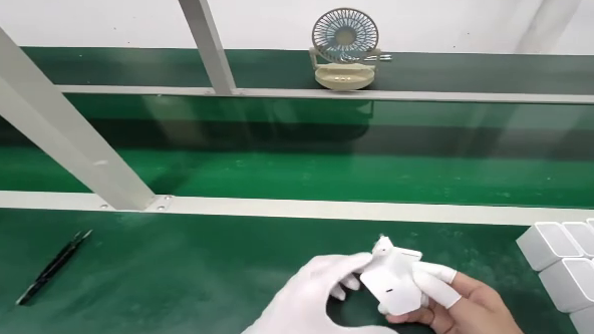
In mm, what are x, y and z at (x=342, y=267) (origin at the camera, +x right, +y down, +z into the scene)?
(43, 124, 288)

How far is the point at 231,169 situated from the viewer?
563 mm

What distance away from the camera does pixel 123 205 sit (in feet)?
1.60

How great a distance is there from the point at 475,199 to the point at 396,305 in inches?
11.11

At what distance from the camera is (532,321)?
0.30 meters

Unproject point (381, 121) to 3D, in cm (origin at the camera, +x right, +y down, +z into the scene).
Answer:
(25.1, -17.6, 90.4)

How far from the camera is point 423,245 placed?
1.281 feet

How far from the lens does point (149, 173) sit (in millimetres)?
575

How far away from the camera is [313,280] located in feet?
0.92

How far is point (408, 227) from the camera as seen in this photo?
0.41 meters

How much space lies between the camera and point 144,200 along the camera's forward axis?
502 millimetres

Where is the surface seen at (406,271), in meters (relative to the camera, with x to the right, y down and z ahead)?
(0.106, 0.132, 0.288)

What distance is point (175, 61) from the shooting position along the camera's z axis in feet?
4.04
